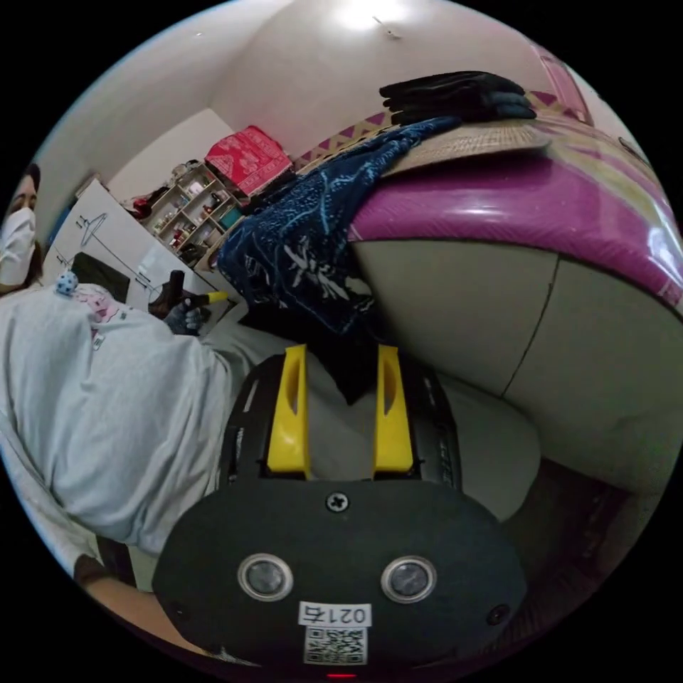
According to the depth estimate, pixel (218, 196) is 206 centimeters from the camera.
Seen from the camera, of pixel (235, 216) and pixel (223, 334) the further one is pixel (235, 216).
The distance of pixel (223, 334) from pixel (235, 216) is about 283 centimeters.
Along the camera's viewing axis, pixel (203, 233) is 218 centimeters out.
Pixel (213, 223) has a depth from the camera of 219 centimeters.
